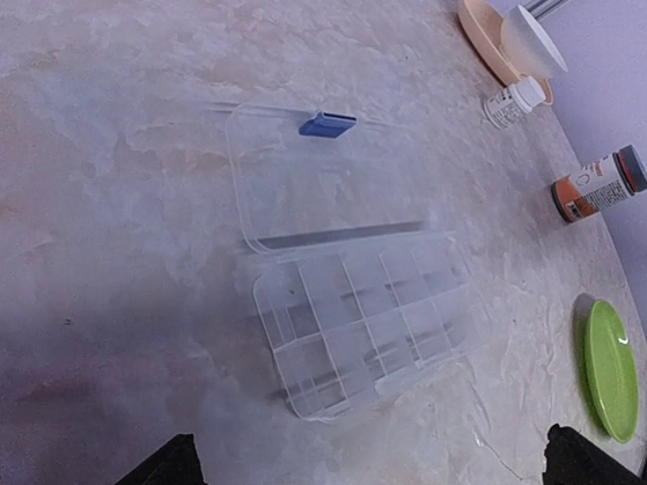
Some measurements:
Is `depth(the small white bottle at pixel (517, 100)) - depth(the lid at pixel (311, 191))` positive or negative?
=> positive
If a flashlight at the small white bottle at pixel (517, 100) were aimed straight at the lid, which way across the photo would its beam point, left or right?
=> left
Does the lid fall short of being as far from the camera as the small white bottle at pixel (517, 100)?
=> yes
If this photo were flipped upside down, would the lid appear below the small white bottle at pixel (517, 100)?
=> no
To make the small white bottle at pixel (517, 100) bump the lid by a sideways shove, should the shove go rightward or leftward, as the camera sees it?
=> leftward
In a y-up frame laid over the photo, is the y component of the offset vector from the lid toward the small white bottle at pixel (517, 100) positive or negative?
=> positive
